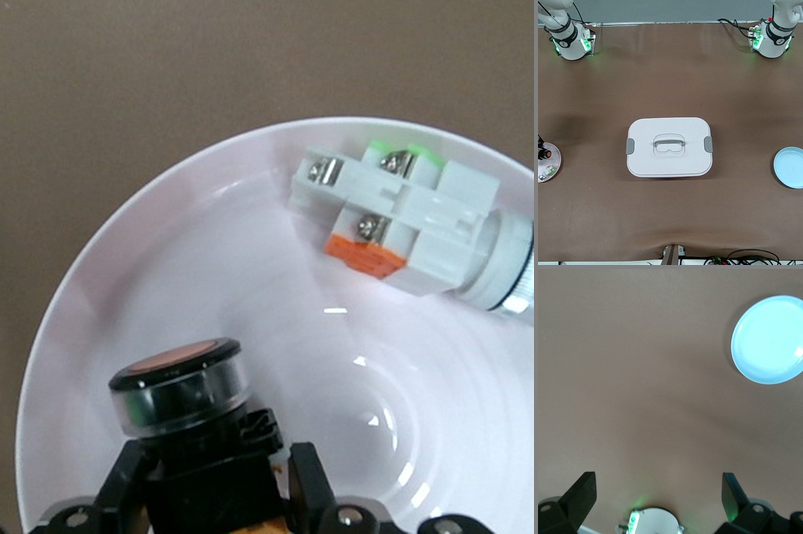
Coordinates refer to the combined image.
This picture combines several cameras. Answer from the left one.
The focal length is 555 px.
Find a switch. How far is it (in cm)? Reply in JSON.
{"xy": [179, 379], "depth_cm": 13.3}
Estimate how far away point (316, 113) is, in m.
0.179
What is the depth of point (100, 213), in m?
0.179
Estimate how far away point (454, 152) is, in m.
0.157
